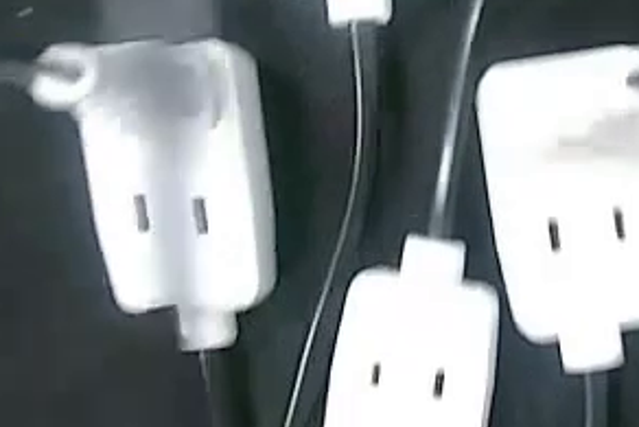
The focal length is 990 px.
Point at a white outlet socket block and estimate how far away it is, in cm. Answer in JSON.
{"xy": [416, 336], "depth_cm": 17.7}
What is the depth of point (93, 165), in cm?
17.1
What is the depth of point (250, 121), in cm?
18.0
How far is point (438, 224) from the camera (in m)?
0.187
